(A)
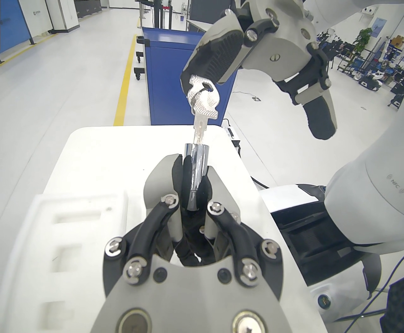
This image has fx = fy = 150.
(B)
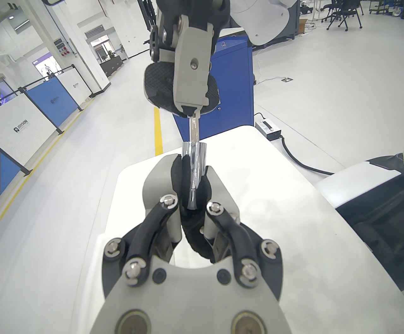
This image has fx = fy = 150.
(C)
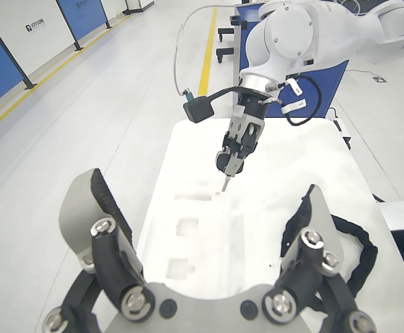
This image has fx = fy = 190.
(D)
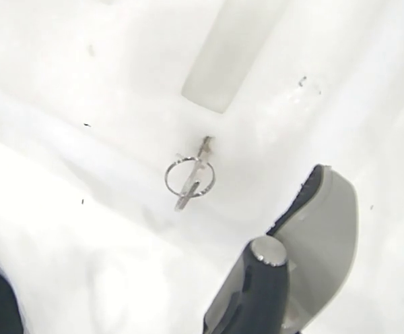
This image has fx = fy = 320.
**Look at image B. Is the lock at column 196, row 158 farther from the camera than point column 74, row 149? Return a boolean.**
False

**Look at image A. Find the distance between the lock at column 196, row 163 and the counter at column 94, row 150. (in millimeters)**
506

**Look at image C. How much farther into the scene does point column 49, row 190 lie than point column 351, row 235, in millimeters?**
1000

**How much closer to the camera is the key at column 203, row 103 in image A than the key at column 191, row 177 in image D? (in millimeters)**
48

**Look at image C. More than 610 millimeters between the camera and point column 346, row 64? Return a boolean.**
True

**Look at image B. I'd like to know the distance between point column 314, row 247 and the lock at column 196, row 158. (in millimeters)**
335

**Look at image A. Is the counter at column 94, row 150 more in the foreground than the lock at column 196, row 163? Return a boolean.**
False

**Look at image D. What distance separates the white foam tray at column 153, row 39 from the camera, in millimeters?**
154

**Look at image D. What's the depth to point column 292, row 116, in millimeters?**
155

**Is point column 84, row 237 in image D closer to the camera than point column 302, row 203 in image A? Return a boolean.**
True

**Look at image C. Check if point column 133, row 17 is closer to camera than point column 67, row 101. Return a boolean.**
False

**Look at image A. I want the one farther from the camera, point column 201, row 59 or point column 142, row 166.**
point column 142, row 166

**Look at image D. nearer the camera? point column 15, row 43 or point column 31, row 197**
point column 15, row 43

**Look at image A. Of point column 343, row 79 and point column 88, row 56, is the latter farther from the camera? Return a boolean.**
False

